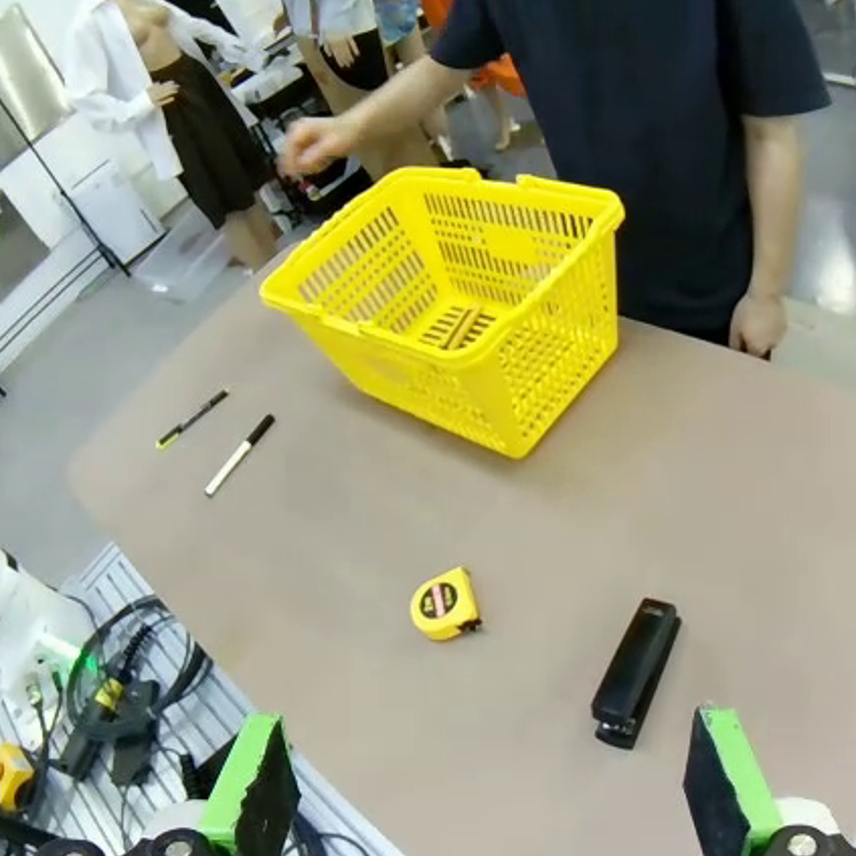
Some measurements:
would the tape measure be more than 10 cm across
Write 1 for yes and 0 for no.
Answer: 0
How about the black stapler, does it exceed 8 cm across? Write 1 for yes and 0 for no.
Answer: 0
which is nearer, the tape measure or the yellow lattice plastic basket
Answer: the tape measure
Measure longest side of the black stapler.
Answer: 11.9 cm
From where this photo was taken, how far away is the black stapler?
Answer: 54.4 cm
